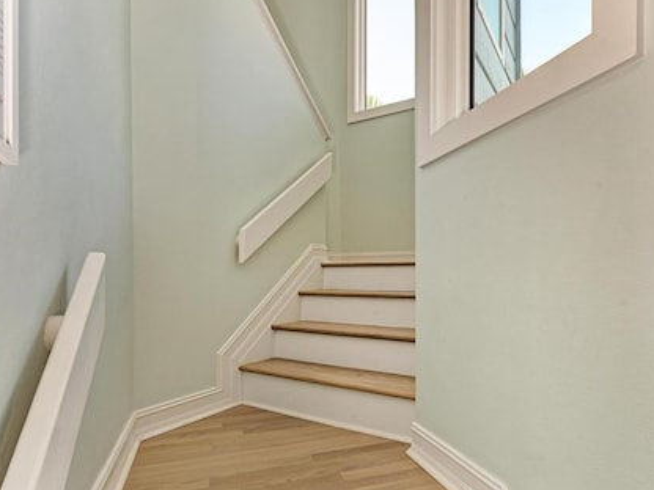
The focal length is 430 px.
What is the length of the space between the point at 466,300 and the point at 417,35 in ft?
3.04

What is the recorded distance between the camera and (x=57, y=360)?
676 mm

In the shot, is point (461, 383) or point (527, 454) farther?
point (461, 383)

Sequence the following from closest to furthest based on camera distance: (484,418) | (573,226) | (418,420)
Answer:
(573,226)
(484,418)
(418,420)

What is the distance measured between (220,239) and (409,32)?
2.09 m

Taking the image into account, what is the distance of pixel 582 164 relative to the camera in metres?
0.82

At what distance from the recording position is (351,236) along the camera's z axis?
3104mm

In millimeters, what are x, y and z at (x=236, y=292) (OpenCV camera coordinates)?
(-428, 234, 2064)

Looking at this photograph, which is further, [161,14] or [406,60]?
[406,60]

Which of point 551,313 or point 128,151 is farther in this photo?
point 128,151

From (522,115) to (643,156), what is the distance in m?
0.34

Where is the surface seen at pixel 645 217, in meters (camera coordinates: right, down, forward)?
(0.51, -0.04, 0.69)

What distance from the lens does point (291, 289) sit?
2358mm

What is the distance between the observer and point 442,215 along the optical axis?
4.43 feet

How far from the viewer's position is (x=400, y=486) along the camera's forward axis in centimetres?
120

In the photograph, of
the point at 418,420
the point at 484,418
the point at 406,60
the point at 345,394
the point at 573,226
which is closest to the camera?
the point at 573,226

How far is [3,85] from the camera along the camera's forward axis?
1.98 ft

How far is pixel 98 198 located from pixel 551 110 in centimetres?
113

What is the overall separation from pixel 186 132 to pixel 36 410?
4.76 feet

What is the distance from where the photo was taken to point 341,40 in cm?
330

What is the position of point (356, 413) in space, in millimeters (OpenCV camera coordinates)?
(114, 661, 1650)

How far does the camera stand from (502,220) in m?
1.06

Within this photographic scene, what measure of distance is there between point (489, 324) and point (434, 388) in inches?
14.5
